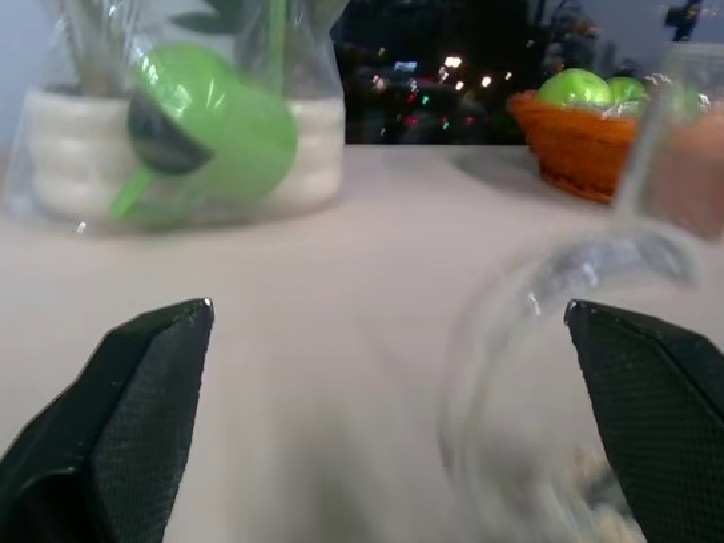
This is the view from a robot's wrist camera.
Query: Say whether the spot at pixel column 611, row 330 sits closer to the lens than the green watering can near column 192, row 121 does.
Result: Yes.
Query: Say whether the spot at pixel column 651, row 521 sits closer to the lens than the spot at pixel column 230, row 76 does.
Result: Yes.
Query: Say whether the spot at pixel column 147, row 499 sits closer to the lens than the spot at pixel column 225, row 32 does.
Result: Yes.
Query: Say whether the spot at pixel column 651, row 533 sits closer to the lens than the spot at pixel column 317, row 425 does.
Result: Yes.
Query: If I drew a straight line from the green watering can near column 192, row 121 to the spot at pixel column 651, row 521, how long would it be in inches?
Result: Estimated: 9.4 inches.
Query: distance the spot at pixel column 147, row 499 and the spot at pixel column 317, row 425
In inches, please.
Result: 4.0 inches or so.
